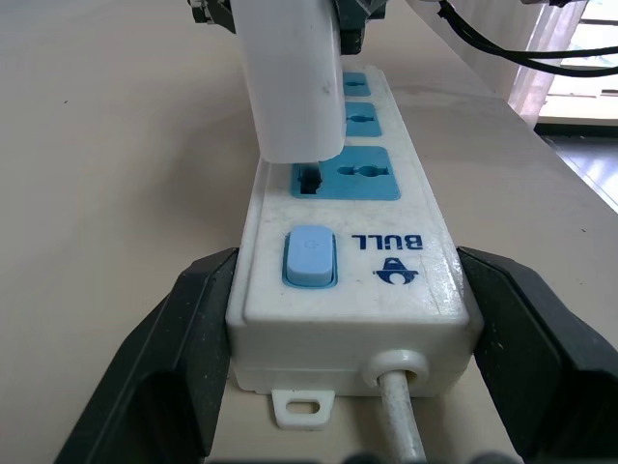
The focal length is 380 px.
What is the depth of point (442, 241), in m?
0.099
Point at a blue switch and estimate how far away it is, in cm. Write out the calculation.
Location: (310, 255)
Endpoints: (284, 256), (335, 256)
Apparent span = 335 - 284 = 51 px
Actual span ~ 1.2 cm
Depth = focal length * actual span / apparent span = 380 * 1.2 / 51 = 8.9 cm
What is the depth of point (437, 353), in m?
0.086
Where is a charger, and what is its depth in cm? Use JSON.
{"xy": [290, 78], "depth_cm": 8.5}
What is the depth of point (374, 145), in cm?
14.0
